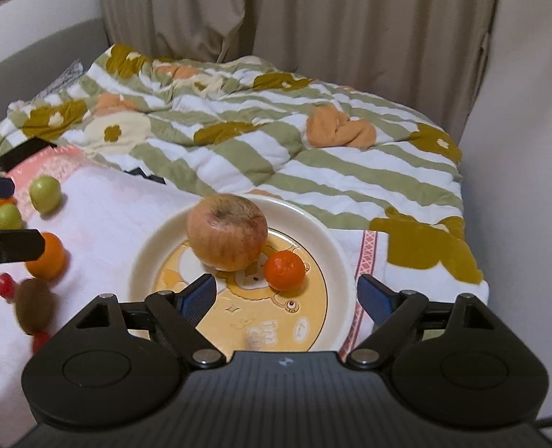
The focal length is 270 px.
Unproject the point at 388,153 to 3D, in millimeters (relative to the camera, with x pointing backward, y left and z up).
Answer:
(-720, -326, 206)

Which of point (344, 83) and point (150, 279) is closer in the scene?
point (150, 279)

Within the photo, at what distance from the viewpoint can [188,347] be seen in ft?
0.206

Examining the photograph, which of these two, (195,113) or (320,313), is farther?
(195,113)

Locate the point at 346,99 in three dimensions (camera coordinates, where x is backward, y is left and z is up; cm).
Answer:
(-95.7, -27.6, 49.1)

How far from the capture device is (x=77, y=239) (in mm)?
274

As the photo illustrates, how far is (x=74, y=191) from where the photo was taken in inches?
12.89

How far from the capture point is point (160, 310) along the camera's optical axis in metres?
0.081

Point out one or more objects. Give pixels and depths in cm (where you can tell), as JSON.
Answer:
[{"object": "small orange mandarin", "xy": [284, 270], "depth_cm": 23.1}, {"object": "plate", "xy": [151, 245], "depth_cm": 24.4}, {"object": "small red fruit", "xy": [4, 283]}, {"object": "large apple", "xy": [226, 232], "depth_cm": 21.4}, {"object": "brown kiwi", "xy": [33, 305]}]

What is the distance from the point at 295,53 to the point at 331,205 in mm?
1038

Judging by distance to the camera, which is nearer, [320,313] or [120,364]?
[120,364]

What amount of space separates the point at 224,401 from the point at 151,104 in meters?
1.058

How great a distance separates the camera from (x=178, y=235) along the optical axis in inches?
10.59

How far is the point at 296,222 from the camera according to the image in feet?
0.905

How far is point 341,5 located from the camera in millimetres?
883

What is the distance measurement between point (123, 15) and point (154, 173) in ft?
4.567

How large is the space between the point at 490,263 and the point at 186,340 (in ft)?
2.761

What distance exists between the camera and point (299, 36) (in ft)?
3.565
